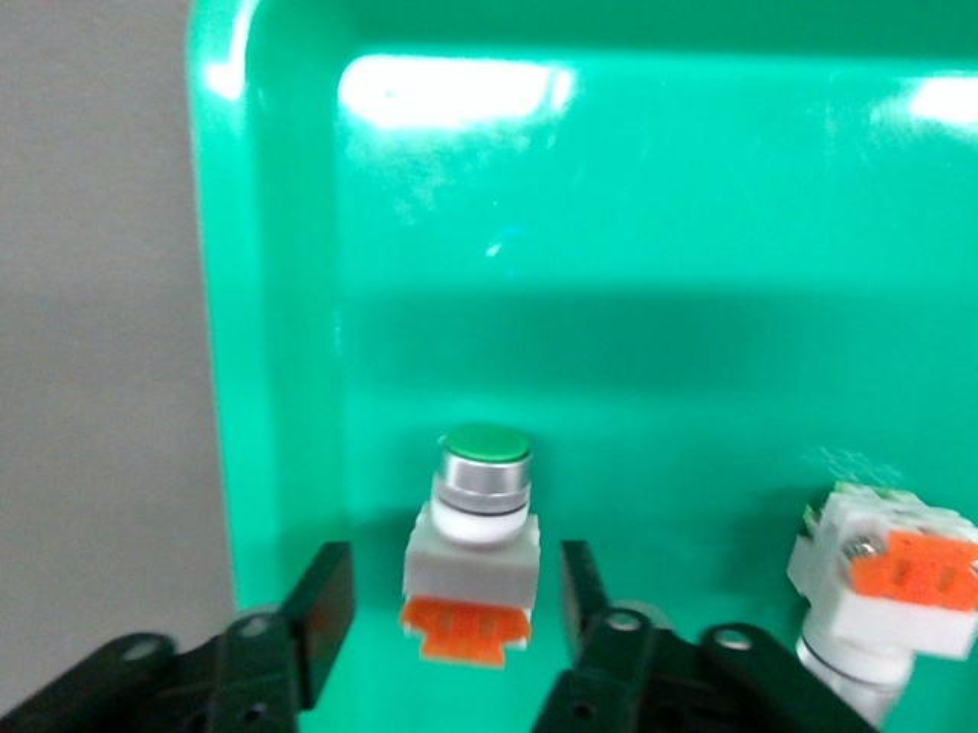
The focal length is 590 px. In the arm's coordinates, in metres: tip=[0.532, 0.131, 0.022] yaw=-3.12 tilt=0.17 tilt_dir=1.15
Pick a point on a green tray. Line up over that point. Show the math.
Green tray: pixel (660, 237)
Where the gripper would land: (456, 595)
Error right in the image: about 0.056 m
Error up in the image: about 0.096 m
Image right, in the arm's axes = (cos(yaw), sin(yaw)) = (cos(-3.12), sin(-3.12)) = (-1.000, -0.022)
Image up, in the arm's axes = (-sin(yaw), cos(yaw)) = (0.022, -1.000)
Move = error right * image right + error up * image up = 0.056 * (-1.000, -0.022) + 0.096 * (0.022, -1.000) = (-0.054, -0.097) m
Goal = tip + move = (0.532, 0.131) + (-0.054, -0.097) = (0.478, 0.034) m
Length of the move = sqrt((-0.054)^2 + (-0.097)^2) = 0.111 m
Lined up already (within 0.02 m)? 0.111 >= 0.02, so no
